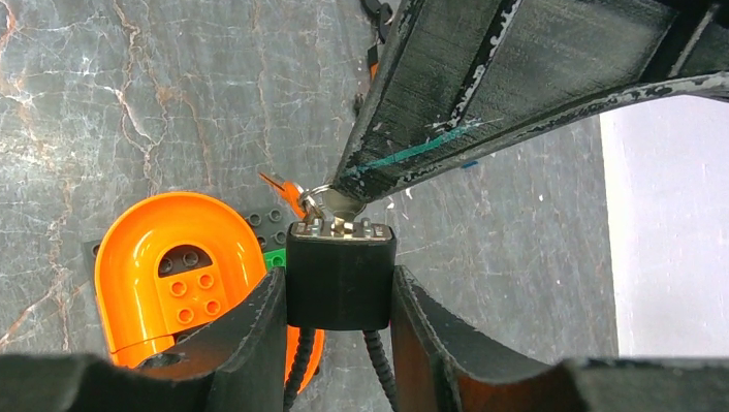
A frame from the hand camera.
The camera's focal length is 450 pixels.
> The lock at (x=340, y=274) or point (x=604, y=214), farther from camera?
point (x=604, y=214)
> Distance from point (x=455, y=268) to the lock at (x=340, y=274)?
Close to 30.6 cm.
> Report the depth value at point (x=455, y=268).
About 42.2 cm.
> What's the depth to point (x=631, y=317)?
The depth is 58.4 cm.
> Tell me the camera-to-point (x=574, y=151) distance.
Around 58.9 cm.
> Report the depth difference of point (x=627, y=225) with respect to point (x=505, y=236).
It's 13.6 cm farther away.
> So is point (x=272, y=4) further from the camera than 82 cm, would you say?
No
